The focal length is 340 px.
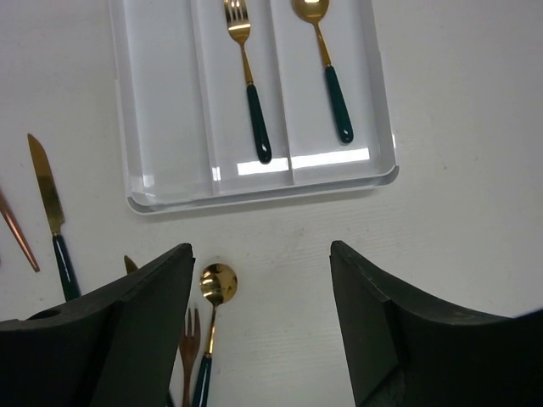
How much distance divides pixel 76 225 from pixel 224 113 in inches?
7.92

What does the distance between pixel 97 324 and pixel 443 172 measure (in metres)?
0.381

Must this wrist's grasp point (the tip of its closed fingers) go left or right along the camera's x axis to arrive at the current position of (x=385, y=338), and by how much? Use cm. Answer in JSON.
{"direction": "right", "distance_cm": 3.1}

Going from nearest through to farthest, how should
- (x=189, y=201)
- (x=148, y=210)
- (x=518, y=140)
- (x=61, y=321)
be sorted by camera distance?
(x=61, y=321) → (x=148, y=210) → (x=189, y=201) → (x=518, y=140)

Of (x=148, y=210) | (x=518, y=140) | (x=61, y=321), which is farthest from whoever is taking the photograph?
(x=518, y=140)

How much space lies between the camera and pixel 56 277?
36.0 centimetres

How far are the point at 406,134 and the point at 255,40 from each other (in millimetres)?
196

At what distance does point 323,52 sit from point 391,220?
19.8 cm

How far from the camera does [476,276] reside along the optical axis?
14.53 inches

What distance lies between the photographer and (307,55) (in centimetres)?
36.7

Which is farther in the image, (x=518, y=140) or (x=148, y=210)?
(x=518, y=140)

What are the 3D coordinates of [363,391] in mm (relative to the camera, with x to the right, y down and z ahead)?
(26, 54, 97)

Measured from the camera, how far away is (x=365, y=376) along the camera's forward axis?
9.4 cm

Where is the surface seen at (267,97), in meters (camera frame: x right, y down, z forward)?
(-0.006, -0.118, 0.364)

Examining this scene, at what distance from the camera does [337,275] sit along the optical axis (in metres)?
0.132

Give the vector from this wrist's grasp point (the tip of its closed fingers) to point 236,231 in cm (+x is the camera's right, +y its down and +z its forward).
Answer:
(-3.5, 0.8, 21.7)

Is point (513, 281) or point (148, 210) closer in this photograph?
point (148, 210)

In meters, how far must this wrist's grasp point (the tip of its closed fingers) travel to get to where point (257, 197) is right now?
0.203

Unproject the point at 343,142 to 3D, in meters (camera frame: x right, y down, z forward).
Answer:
(0.076, -0.068, 0.362)

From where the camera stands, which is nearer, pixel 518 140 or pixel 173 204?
pixel 173 204

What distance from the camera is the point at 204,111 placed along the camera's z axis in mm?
361

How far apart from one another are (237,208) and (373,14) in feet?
0.806

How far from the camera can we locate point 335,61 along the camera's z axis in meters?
0.368

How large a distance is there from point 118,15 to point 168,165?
176 millimetres

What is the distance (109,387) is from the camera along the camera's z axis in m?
0.074

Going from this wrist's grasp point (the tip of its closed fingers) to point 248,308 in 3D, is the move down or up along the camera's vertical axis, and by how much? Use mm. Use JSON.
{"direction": "down", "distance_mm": 92}

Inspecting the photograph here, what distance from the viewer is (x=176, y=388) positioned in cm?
35.9
